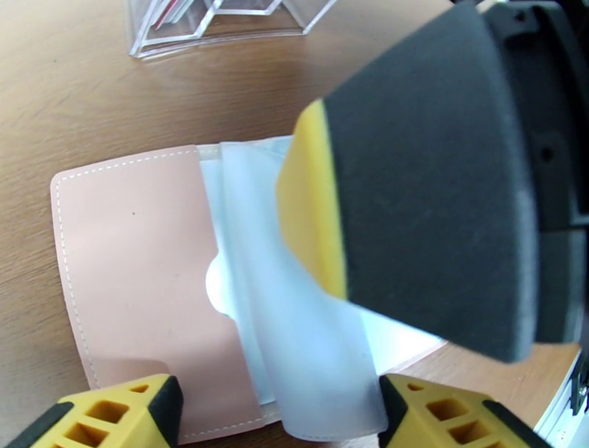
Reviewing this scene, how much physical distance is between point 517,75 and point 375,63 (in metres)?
0.023

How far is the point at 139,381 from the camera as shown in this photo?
7.7cm

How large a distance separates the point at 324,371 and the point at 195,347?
4.4cm

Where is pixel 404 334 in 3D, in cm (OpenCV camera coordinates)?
(4.7, 4.6, 12.2)

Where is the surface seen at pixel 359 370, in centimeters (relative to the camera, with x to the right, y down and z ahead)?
(2.1, 4.6, 9.1)

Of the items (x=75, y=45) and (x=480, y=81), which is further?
(x=75, y=45)

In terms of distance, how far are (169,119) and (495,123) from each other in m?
0.115

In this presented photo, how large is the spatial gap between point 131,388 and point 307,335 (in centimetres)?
5.8

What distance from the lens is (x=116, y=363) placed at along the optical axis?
87 mm

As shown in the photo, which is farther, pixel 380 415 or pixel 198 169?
pixel 198 169

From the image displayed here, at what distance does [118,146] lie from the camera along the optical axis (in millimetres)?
105

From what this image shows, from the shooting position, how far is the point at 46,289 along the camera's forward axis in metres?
0.084

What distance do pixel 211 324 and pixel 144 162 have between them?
0.210 ft

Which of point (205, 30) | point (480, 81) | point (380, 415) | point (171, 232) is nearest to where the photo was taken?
point (480, 81)

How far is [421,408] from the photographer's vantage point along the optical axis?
0.212 ft

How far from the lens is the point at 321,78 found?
14.3 centimetres

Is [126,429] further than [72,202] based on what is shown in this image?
No

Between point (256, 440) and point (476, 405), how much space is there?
3.05 inches

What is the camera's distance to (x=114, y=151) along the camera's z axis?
0.341 ft

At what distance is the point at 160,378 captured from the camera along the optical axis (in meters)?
0.081

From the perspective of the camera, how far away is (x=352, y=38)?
6.32 inches

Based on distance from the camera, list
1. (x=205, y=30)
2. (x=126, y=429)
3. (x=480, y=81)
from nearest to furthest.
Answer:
(x=480, y=81) → (x=126, y=429) → (x=205, y=30)

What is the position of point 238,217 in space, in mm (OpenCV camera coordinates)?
(-19, -2, 108)
